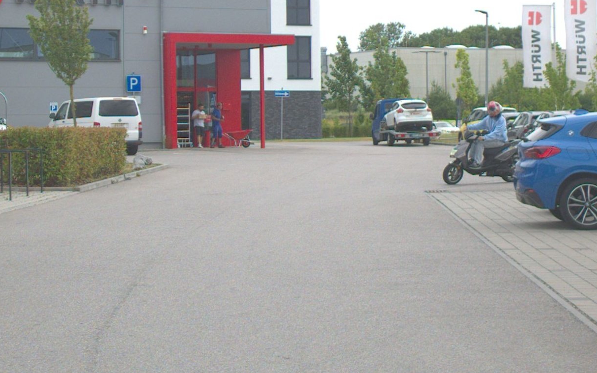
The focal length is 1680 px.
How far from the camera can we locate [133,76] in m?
62.7

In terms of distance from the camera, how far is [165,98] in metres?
63.4

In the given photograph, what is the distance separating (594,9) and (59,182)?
46.0 metres

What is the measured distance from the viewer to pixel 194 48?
68212 millimetres

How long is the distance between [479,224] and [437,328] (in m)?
10.9

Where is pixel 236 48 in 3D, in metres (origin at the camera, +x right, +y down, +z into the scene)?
(-2.54, -5.64, 69.21)

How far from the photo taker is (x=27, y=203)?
26282 mm

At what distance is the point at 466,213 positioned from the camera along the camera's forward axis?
2536 centimetres

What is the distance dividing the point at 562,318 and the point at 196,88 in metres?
55.8

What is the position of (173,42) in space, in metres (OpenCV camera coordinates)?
(-4.74, -5.41, 63.49)

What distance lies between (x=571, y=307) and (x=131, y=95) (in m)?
44.0

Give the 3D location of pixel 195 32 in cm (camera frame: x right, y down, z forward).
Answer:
(-388, -578, 6321)

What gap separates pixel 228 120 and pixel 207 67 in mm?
3528

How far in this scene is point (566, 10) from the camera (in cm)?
7989

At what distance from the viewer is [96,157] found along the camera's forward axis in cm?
3312

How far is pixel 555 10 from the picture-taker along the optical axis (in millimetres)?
79767

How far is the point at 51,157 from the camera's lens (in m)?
31.5
